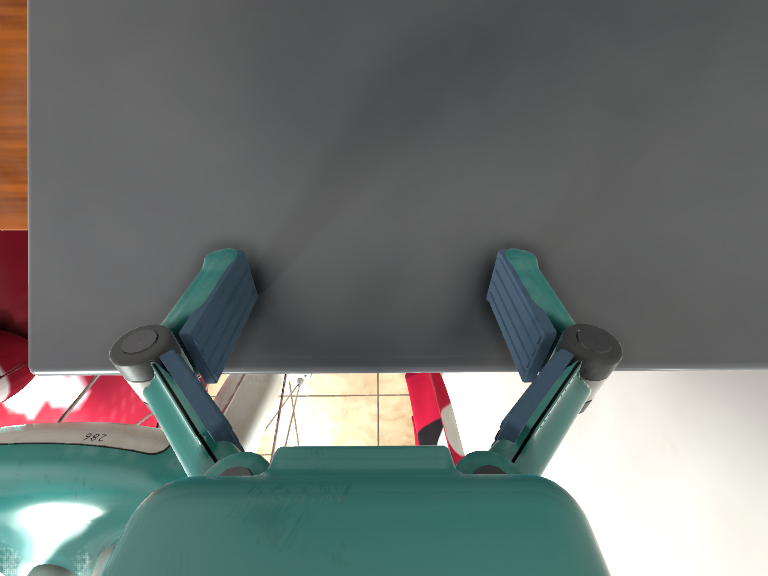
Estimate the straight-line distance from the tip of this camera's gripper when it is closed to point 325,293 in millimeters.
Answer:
23

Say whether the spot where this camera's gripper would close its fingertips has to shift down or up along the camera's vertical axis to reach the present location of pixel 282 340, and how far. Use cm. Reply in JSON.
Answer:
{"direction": "down", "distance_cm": 2.8}

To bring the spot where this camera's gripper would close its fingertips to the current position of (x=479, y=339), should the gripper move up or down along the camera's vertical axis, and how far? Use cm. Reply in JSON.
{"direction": "down", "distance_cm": 2.8}

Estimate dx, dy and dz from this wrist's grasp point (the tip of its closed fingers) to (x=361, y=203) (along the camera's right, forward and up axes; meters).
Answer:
(-0.005, 0.007, 0.030)

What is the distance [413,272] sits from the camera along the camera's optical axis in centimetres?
14.4

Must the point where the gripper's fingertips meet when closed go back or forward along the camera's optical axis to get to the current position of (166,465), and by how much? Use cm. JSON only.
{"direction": "forward", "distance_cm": 24.8}

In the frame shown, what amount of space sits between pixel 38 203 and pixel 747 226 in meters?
0.303

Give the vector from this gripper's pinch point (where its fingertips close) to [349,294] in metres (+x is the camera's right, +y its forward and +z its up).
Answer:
(-0.010, 0.007, -0.009)

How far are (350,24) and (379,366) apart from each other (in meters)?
0.147

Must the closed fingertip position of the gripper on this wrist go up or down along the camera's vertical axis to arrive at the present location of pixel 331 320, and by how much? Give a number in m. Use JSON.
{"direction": "down", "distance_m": 0.020}

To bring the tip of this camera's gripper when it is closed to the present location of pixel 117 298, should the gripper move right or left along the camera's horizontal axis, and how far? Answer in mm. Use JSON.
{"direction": "left", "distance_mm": 108}

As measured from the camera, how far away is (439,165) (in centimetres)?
14.4

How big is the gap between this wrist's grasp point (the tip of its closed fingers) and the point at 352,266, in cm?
1.2

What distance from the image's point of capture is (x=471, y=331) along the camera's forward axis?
0.473ft

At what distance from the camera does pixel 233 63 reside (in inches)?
5.63

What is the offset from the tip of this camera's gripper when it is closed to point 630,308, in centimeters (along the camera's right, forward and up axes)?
(11.1, 0.9, -1.5)

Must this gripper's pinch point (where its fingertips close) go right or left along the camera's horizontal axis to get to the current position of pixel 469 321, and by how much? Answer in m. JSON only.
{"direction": "right", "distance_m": 0.041}

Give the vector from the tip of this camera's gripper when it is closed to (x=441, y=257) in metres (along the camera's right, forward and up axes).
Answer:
(0.029, 0.008, 0.007)

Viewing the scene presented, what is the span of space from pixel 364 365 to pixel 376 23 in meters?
0.146

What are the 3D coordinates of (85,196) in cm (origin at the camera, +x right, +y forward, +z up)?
(-12.6, 14.2, 3.9)
